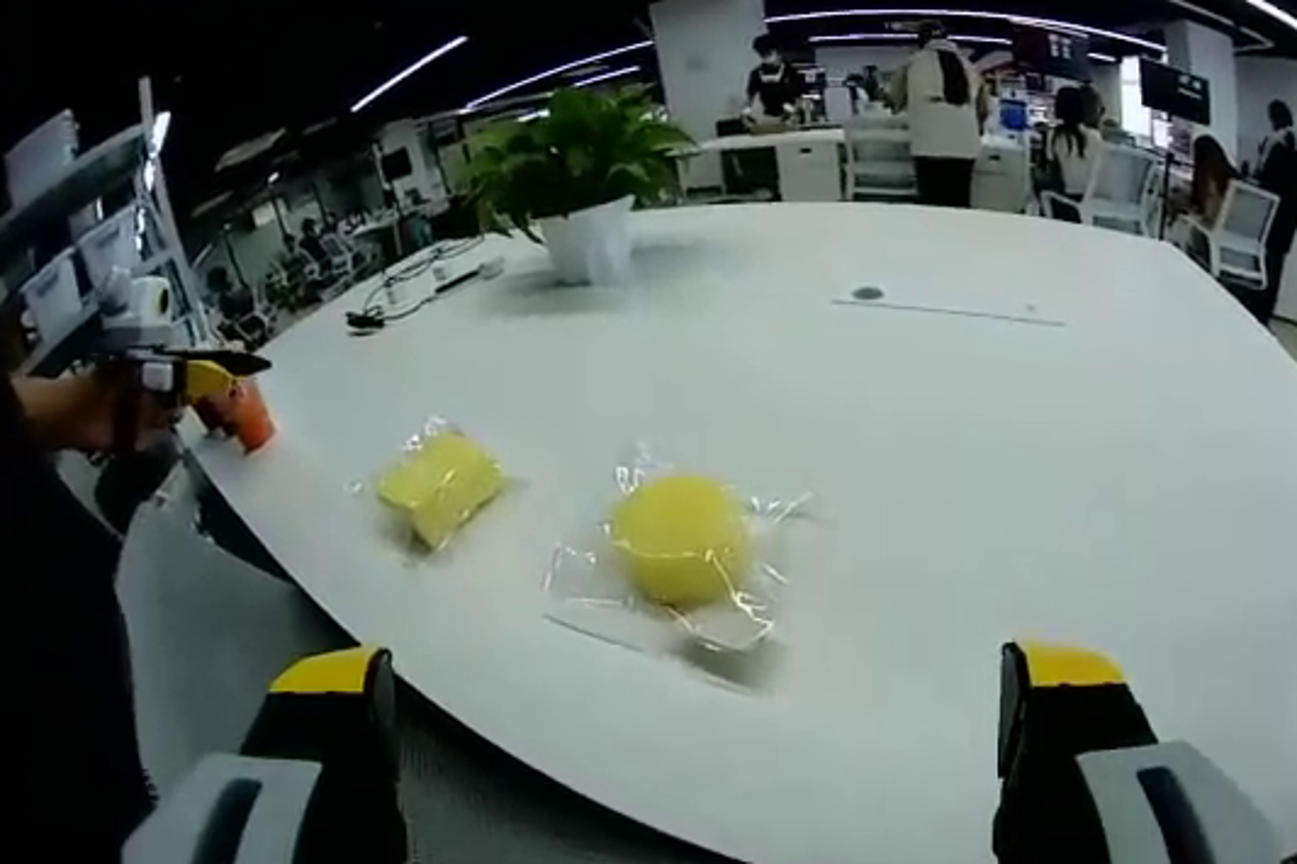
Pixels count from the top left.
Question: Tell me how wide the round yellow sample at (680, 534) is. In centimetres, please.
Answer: Probably around 7.3 centimetres.

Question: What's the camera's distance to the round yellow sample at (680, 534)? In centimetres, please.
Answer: Looks like 28.4 centimetres.

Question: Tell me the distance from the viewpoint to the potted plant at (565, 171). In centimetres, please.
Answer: Roughly 68.4 centimetres.

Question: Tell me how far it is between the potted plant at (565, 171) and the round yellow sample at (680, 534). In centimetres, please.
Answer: I'd say 62.9 centimetres.

